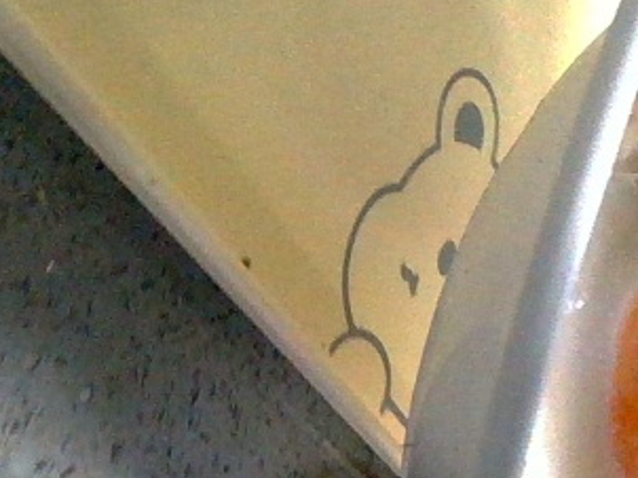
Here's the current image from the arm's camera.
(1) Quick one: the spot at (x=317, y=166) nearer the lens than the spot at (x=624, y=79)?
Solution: no
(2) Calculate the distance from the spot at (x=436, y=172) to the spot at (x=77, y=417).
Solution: 10.7 cm
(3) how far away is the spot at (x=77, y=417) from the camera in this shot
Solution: 13.1 cm
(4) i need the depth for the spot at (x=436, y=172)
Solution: 20.3 cm
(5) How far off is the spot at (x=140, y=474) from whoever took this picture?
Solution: 14.1 cm
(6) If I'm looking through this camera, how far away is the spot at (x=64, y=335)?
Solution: 12.9 cm
